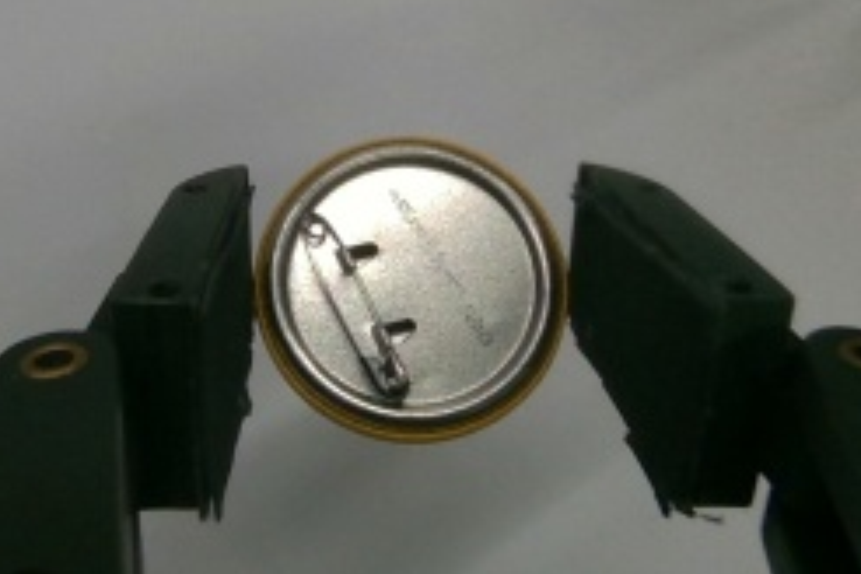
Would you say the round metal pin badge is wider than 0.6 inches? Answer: Yes.
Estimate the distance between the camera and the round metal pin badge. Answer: Close to 4 inches.
